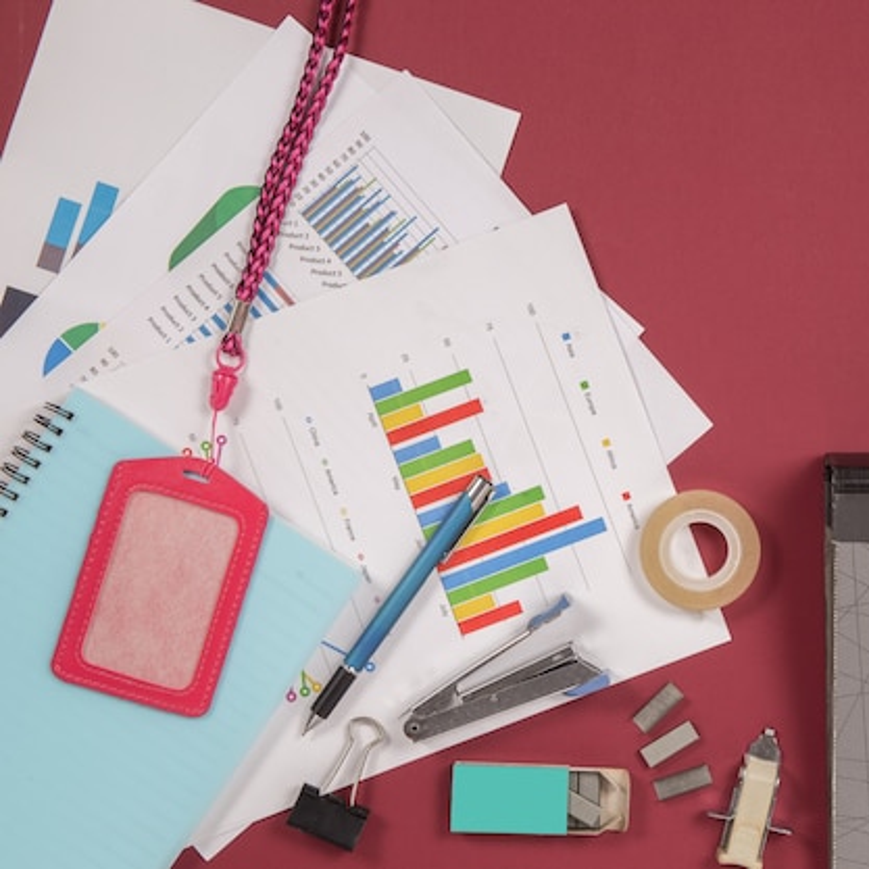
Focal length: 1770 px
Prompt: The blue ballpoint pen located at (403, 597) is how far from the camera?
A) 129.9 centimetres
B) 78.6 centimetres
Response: B

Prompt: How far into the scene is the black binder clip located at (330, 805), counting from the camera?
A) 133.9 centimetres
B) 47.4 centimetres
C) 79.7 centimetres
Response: C

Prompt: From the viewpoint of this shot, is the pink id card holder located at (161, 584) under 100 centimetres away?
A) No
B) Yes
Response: B

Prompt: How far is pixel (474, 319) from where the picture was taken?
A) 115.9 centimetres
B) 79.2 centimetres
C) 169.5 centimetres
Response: B

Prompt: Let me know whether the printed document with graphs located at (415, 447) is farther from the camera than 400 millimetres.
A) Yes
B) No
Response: A

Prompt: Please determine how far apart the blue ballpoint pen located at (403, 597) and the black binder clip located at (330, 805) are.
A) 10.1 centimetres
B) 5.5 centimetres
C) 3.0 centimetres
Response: A

